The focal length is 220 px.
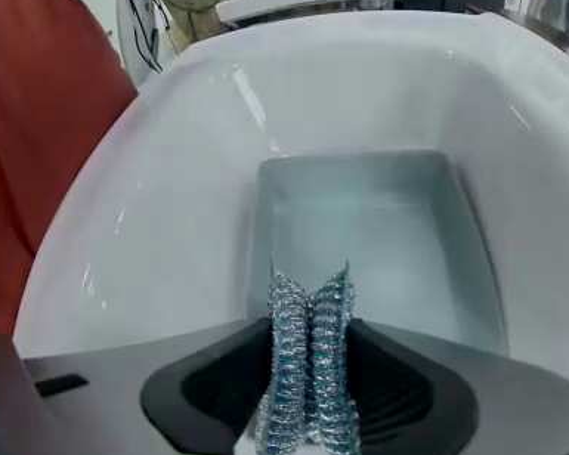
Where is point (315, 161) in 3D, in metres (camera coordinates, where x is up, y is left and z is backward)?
(0.055, -0.025, -0.179)

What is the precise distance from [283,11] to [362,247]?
0.63 metres

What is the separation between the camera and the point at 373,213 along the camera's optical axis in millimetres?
182

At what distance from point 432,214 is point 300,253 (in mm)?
119

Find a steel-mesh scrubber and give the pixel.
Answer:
(308, 377)

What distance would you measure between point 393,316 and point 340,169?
0.407ft

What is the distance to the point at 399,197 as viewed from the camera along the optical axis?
17.8cm

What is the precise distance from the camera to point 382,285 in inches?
6.23

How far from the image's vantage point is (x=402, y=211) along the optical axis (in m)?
0.18

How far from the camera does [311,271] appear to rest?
0.583 ft

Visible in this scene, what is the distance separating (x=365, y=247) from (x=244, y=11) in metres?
0.65

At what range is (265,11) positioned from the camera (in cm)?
42.8

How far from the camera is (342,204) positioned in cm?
19.1

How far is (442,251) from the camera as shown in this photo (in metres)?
0.15

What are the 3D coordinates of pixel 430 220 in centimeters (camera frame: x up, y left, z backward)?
(0.4, -12.4, -16.6)
